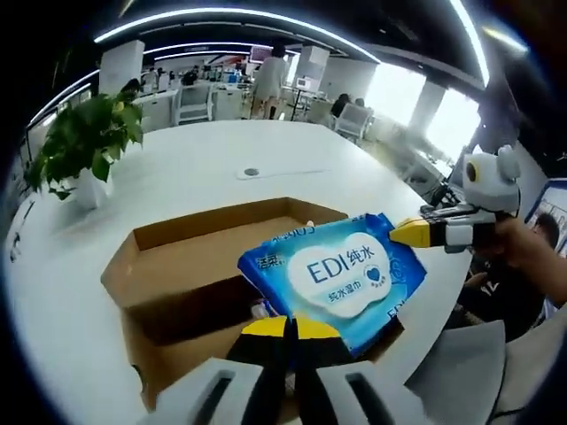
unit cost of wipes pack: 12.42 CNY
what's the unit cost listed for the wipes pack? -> 12.42 CNY
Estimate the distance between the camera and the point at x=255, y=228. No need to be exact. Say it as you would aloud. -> thirty-two centimetres
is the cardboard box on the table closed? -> No, its lid is open.
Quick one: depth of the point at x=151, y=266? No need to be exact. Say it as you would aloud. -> twenty centimetres
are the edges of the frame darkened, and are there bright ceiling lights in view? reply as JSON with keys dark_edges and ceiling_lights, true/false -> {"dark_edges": true, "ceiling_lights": true}
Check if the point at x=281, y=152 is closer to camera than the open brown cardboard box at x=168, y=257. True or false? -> false
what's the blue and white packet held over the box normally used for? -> wiping and cleaning
